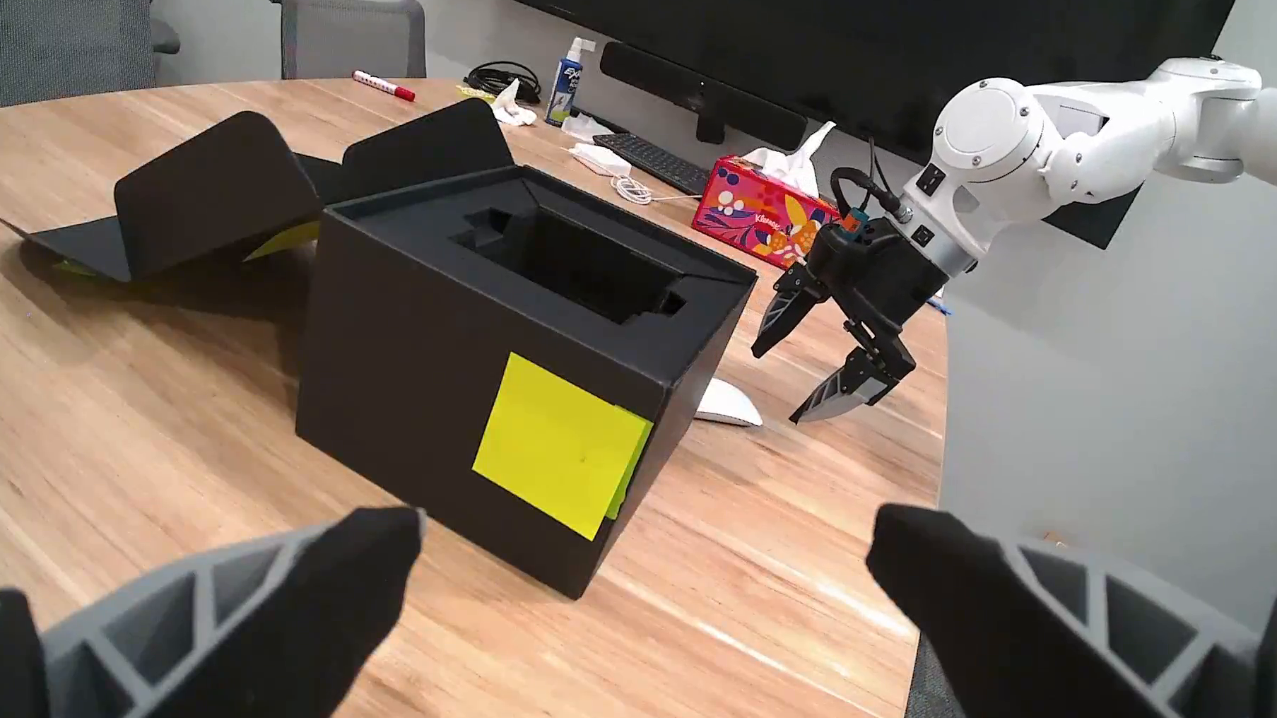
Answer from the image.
- How wide is the yellow sticky note at (x=562, y=448), so I know how far to open the claw? Tell me briefly.
- I'd estimate 80 millimeters.
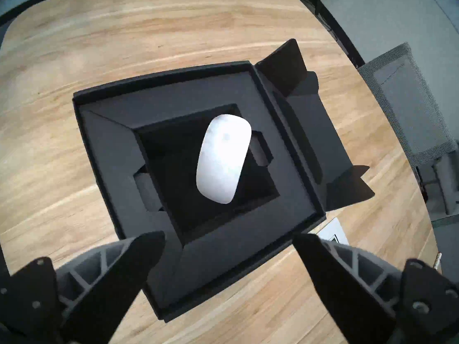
- How wide is the white mouse, so I know how far to open the claw? Tell me briefly.
- I'd estimate 55 millimeters.
